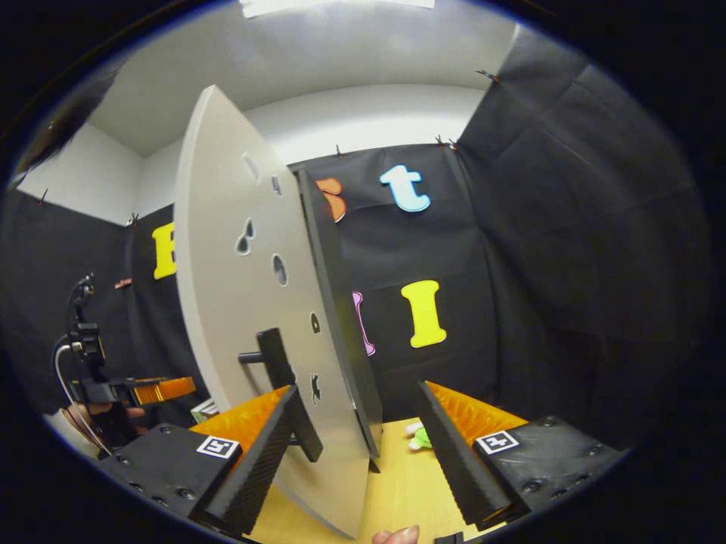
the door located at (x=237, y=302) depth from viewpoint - 6.7 inches
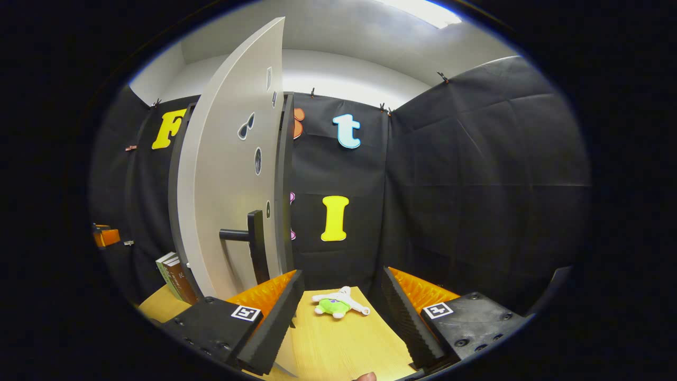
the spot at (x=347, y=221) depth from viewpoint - 36.5 inches
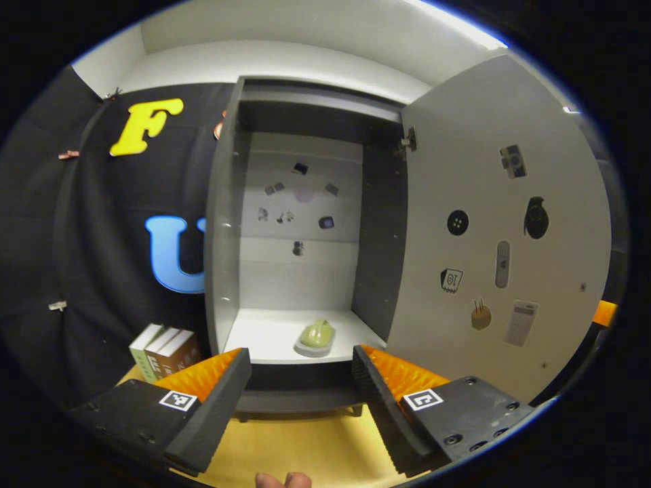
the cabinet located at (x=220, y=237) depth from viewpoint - 14.0 inches
